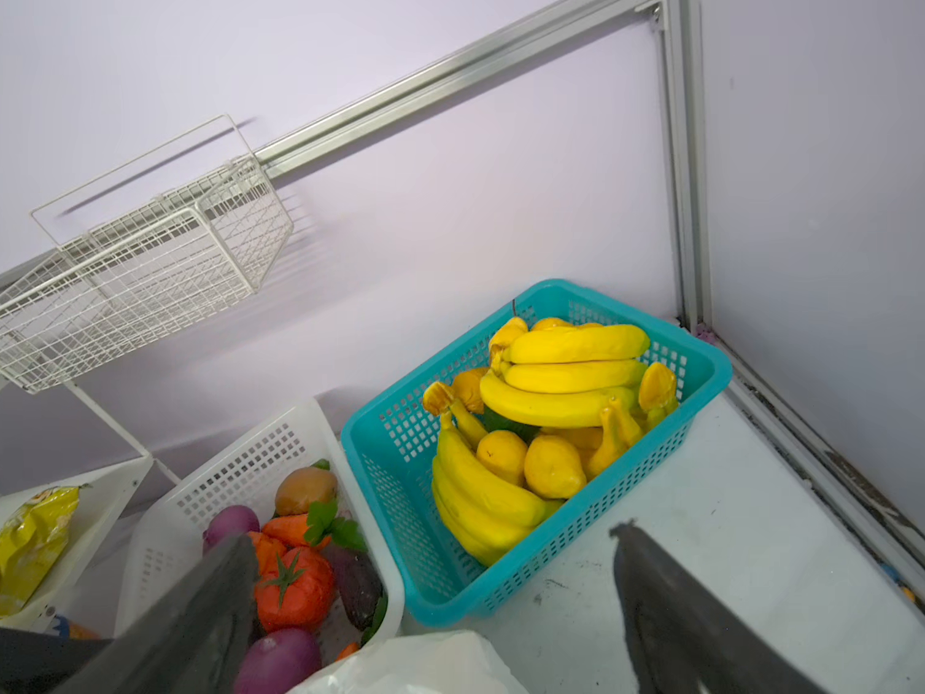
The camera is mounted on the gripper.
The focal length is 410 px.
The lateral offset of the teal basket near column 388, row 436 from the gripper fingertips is 46 millimeters left.
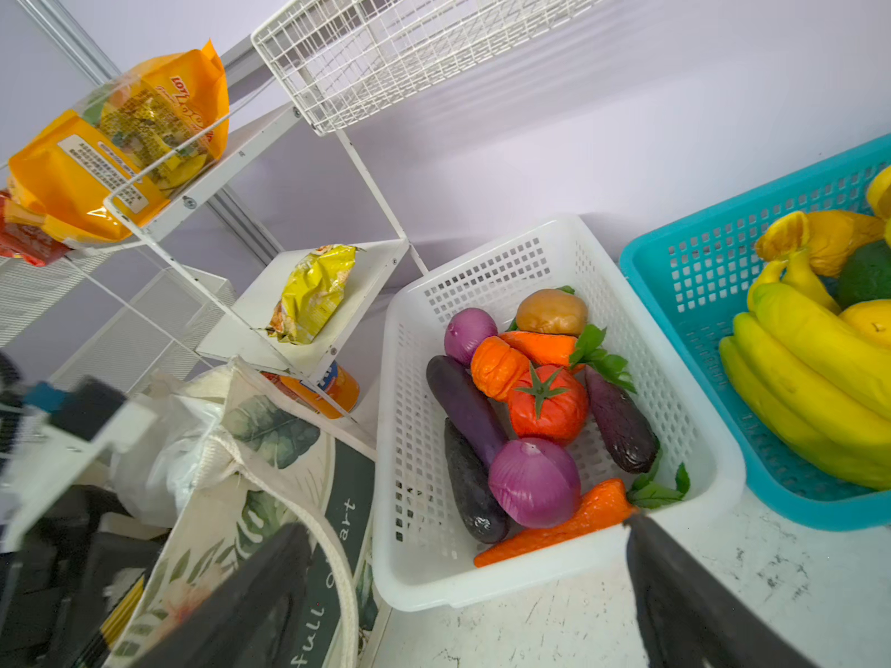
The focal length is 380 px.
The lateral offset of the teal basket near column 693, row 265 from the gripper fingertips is 240 millimeters right.
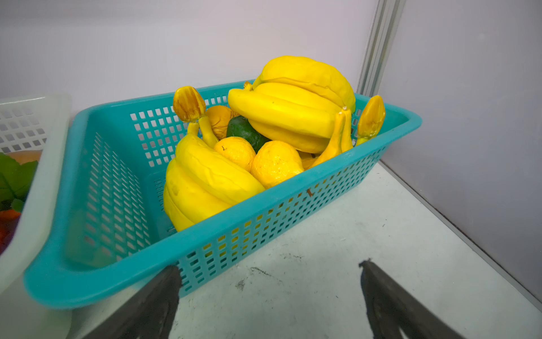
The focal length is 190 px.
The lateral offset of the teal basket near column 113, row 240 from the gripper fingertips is 107 millimeters left.
